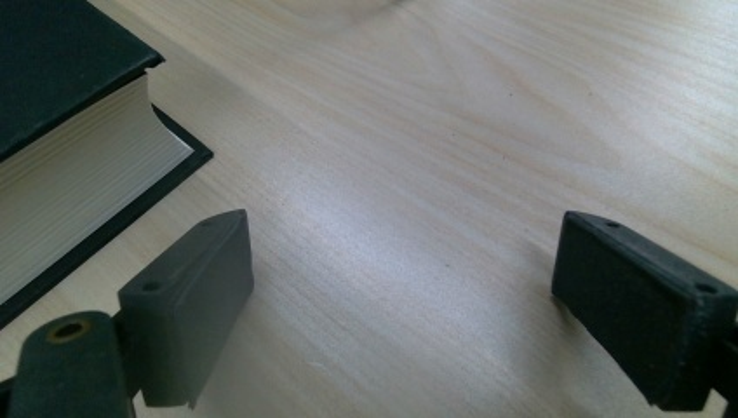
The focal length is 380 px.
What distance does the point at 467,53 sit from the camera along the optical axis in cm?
14.3

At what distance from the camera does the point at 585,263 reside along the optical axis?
0.078 meters

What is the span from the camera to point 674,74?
137 mm

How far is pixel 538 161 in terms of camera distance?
0.393 ft

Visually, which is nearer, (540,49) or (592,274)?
(592,274)

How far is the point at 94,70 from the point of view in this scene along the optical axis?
8.4cm

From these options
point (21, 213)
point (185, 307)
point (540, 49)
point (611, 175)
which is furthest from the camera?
point (540, 49)

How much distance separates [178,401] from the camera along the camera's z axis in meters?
0.062

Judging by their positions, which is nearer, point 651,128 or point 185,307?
point 185,307

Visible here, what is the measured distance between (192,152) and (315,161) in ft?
0.130

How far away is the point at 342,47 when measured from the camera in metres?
0.144

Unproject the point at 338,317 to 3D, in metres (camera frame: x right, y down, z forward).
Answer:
(-0.008, 0.028, 0.098)

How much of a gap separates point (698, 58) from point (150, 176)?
0.196m

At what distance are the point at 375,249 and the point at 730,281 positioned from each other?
0.315ft

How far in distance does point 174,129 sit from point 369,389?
102mm

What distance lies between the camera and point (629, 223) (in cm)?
10.9

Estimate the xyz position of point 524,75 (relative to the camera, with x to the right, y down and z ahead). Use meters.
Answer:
(0.057, -0.048, 0.137)
